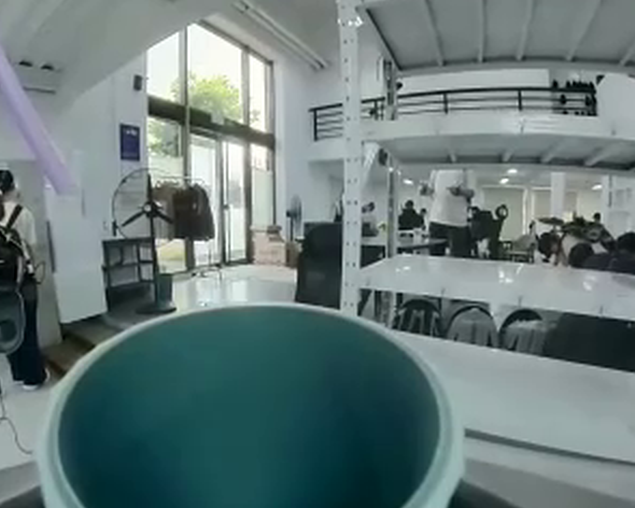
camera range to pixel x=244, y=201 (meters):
5.6
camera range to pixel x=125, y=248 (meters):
3.1
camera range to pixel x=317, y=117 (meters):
6.5
